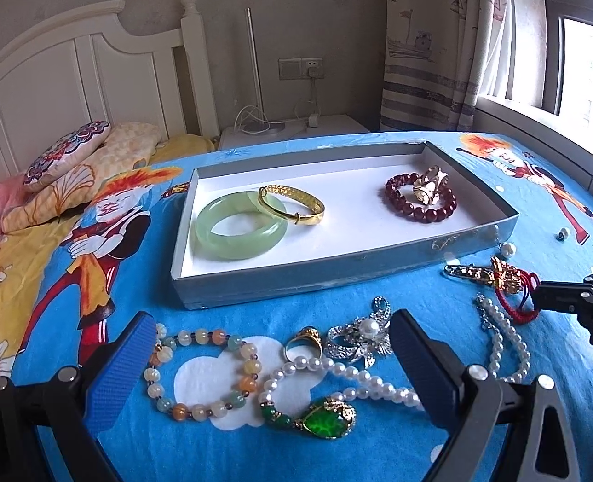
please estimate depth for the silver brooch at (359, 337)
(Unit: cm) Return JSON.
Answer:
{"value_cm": 15.6}
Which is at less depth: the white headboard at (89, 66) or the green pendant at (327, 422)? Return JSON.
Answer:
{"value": "green pendant"}
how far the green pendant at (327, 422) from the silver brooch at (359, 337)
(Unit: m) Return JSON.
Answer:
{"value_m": 0.054}
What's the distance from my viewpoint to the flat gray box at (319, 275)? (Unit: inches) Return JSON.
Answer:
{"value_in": 7.1}
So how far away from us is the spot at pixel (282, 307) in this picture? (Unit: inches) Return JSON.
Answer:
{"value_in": 7.2}
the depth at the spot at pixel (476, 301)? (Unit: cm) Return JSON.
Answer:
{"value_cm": 17.4}
